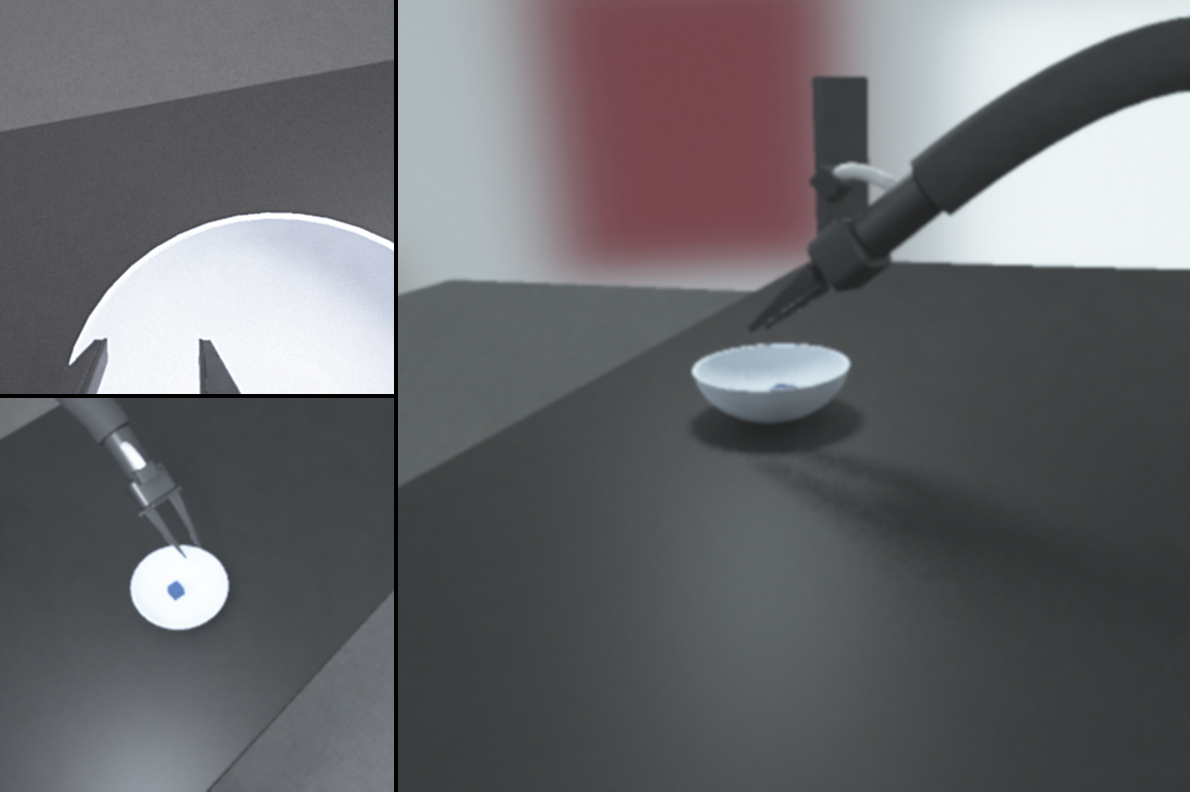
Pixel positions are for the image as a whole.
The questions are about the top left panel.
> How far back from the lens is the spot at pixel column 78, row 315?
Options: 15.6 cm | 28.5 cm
28.5 cm
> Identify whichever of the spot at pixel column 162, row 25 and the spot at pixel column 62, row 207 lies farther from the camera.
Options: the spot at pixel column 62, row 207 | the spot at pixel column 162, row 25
the spot at pixel column 162, row 25
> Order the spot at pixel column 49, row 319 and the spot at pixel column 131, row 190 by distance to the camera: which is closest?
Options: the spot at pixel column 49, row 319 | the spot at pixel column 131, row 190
the spot at pixel column 49, row 319
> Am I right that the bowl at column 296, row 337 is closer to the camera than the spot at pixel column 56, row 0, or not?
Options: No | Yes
Yes
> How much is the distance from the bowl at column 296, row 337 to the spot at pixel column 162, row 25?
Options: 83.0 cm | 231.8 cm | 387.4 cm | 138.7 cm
231.8 cm
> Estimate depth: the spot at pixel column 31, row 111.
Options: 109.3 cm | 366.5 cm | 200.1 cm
200.1 cm
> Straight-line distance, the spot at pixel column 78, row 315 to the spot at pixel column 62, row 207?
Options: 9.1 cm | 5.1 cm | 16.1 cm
9.1 cm
